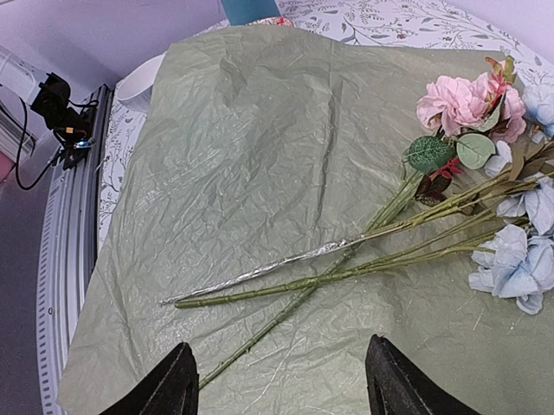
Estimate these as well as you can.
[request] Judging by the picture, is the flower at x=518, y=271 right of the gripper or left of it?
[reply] Right
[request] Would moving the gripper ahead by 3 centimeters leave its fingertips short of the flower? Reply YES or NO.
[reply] YES
